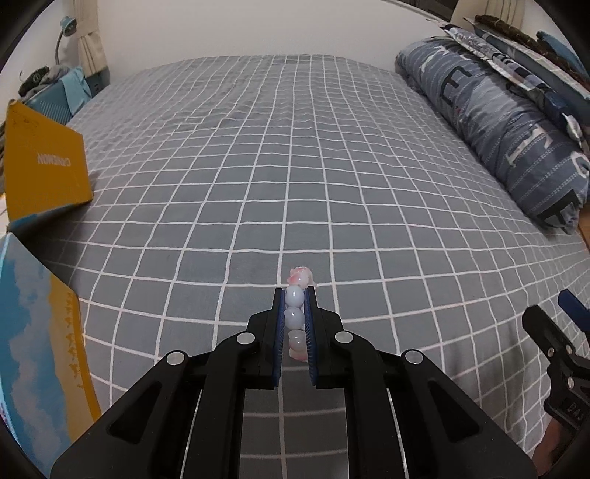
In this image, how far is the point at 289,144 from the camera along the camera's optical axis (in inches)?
14.13

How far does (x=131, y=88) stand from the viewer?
57.2 cm

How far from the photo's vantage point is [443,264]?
22.1cm

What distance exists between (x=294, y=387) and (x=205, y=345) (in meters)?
0.076

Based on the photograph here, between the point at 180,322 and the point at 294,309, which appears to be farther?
the point at 180,322

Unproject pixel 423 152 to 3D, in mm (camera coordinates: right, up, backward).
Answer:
(280, 193, -403)

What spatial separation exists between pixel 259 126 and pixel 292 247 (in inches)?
11.64

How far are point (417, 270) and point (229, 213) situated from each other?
0.217 m

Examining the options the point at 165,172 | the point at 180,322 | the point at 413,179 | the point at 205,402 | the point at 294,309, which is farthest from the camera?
the point at 413,179

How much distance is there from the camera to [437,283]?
20.5cm

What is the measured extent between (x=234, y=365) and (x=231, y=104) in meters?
0.575

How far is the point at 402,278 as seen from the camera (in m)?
0.207

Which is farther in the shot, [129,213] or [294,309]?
[129,213]

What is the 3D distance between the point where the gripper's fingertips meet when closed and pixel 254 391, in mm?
81

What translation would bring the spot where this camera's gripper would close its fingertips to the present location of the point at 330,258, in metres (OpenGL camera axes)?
(0.036, 0.019, -0.087)

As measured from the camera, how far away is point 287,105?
483mm

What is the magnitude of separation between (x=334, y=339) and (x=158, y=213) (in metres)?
0.257

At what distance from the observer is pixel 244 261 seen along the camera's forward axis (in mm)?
209

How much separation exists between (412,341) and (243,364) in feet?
0.548

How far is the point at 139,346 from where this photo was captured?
145 millimetres

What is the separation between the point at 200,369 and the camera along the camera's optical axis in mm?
60

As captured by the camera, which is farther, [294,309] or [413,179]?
[413,179]

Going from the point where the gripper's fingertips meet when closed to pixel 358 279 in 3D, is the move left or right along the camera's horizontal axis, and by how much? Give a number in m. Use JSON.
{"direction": "right", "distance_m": 0.062}

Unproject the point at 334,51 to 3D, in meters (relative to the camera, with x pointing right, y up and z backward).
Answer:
(0.174, 0.811, -0.695)

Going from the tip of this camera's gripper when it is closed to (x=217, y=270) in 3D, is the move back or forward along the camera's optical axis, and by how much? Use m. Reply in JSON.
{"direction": "forward", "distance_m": 0.070}

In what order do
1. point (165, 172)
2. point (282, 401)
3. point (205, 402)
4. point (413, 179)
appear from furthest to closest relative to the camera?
1. point (413, 179)
2. point (165, 172)
3. point (282, 401)
4. point (205, 402)

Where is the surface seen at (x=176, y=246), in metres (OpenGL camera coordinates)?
(-0.121, -0.004, -0.214)
